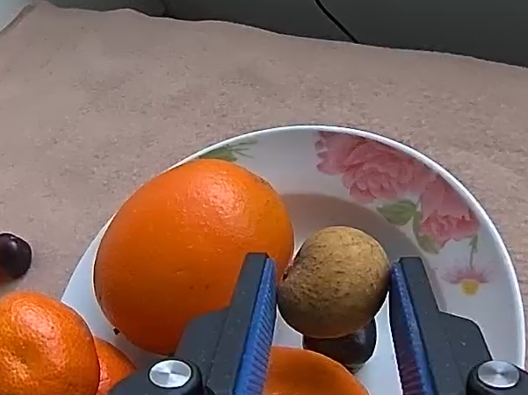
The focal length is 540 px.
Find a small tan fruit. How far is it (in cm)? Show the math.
Pixel: (335, 279)
Opposite edges: (304, 334), (367, 234)
Size in pixels = √((367 - 304)² + (334 - 234)²) = 118 px
Real size ≈ 2.7 cm
Depth = focal length × real size / size in pixels = 540 × 2.7 / 118 = 12.4 cm
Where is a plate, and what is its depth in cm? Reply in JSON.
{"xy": [335, 176], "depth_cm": 21.1}
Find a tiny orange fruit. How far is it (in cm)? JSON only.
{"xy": [27, 347], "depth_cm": 11.0}
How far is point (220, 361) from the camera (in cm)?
8.1
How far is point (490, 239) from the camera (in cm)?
16.4
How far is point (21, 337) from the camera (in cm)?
11.1
